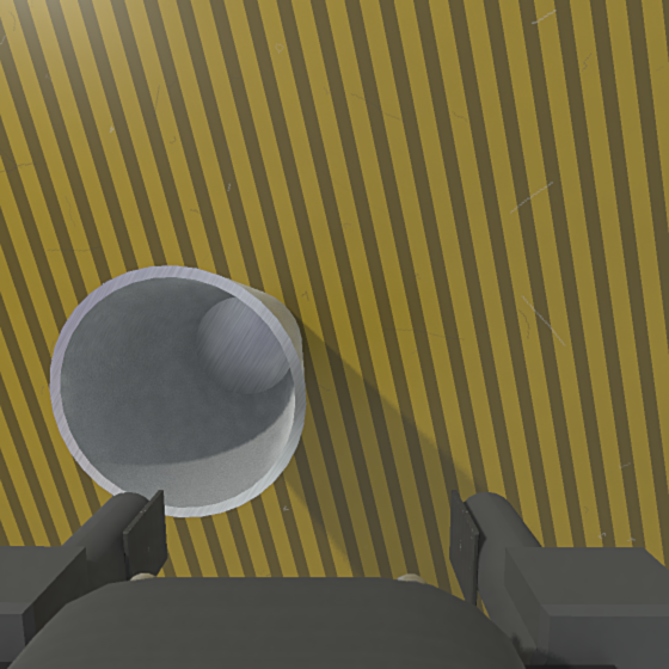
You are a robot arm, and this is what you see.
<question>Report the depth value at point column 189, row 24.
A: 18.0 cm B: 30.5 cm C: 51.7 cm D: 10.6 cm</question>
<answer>A</answer>
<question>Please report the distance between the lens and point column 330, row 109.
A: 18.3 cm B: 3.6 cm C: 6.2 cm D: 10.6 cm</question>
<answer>A</answer>
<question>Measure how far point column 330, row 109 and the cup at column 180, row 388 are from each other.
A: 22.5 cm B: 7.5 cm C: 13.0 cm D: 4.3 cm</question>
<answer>C</answer>
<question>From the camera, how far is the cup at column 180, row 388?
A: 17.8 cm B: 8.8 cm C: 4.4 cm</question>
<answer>A</answer>
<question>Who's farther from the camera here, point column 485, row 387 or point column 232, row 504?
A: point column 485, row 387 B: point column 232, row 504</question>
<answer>A</answer>
